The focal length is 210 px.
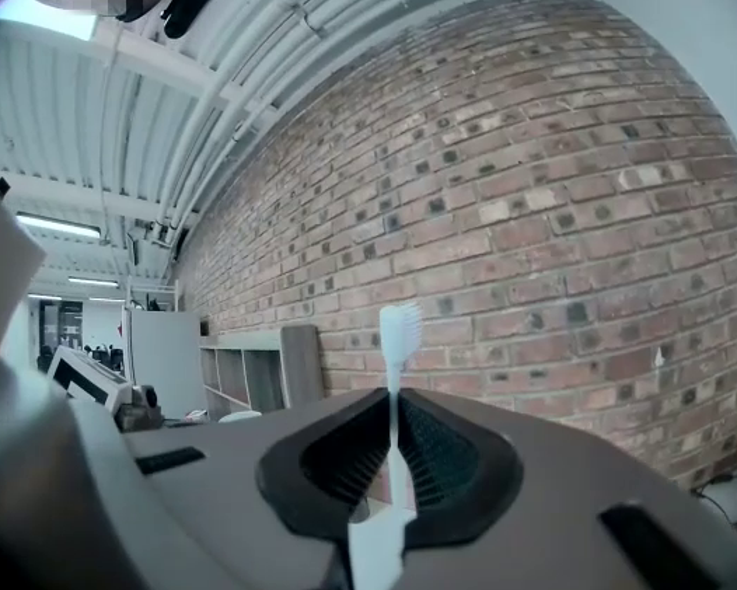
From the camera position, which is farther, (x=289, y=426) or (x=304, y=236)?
(x=304, y=236)

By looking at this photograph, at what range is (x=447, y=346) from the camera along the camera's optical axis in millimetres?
434

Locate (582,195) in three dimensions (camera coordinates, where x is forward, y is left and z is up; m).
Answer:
(0.272, -0.415, 0.196)

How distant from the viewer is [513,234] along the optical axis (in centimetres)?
36.0

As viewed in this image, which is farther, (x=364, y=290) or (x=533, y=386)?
(x=364, y=290)

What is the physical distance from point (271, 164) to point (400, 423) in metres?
1.265

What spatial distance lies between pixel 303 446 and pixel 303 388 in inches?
23.44

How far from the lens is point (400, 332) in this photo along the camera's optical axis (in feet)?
0.340

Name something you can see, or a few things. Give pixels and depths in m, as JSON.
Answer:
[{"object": "toothbrush", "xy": [397, 328], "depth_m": 0.104}]

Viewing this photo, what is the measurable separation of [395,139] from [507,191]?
36.5 cm

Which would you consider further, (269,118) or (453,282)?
(269,118)

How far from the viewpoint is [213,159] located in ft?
3.970

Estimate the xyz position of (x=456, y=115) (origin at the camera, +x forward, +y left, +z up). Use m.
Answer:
(0.428, -0.219, 0.476)

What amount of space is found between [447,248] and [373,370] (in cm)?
35.7

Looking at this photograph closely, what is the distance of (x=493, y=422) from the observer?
0.216 ft

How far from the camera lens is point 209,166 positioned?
125.9 centimetres

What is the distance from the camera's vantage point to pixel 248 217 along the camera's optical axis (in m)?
1.062

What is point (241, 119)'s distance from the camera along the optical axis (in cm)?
102.3
